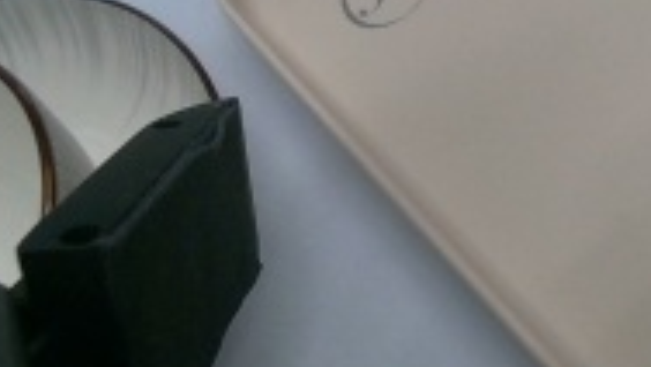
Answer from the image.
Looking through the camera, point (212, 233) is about 0.098 m away.
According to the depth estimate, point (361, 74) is 0.225 m from the camera.
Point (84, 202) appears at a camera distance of 0.085 m.
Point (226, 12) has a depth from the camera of 0.241 m.
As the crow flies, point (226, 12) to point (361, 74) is 0.048 m.
